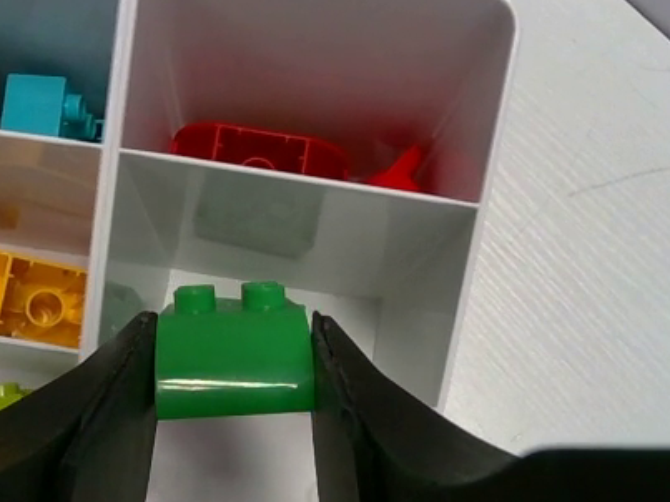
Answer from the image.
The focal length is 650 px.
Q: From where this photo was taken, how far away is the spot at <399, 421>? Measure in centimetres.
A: 9.0 centimetres
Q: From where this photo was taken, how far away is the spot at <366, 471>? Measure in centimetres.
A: 7.5 centimetres
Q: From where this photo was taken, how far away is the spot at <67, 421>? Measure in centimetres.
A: 8.3 centimetres
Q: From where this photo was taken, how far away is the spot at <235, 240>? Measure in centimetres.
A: 21.9 centimetres
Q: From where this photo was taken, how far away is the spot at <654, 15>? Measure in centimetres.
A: 33.7 centimetres
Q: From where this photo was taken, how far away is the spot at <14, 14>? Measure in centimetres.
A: 18.4 centimetres
